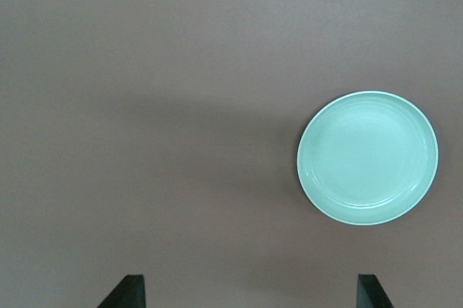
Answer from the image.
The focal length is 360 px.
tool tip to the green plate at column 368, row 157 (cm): 39.4
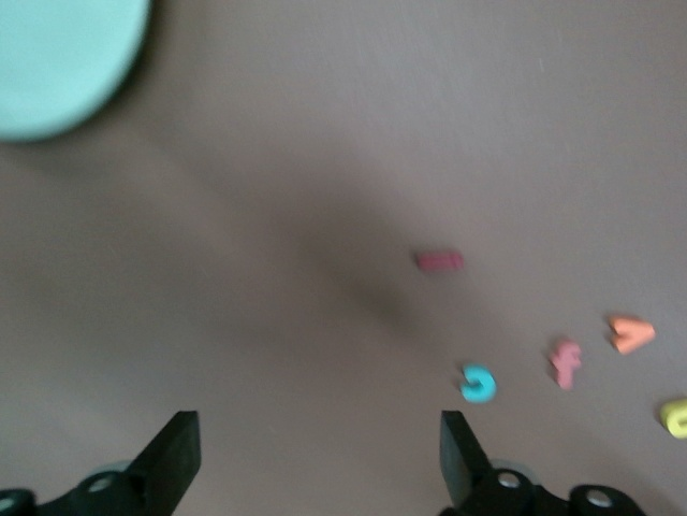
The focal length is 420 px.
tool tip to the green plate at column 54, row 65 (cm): 25.5
